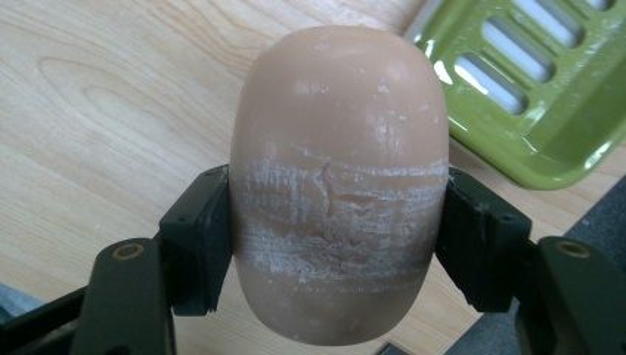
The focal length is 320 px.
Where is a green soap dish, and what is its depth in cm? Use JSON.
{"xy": [527, 55], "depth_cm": 14.4}
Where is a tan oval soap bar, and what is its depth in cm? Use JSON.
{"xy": [340, 148], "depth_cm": 7.0}
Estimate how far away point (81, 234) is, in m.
0.17
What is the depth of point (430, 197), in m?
0.08
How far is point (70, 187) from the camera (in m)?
0.17
